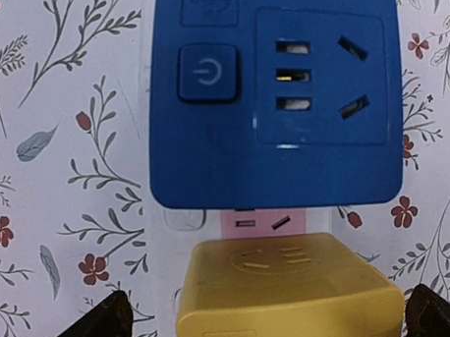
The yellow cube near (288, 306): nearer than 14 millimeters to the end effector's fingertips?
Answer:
No
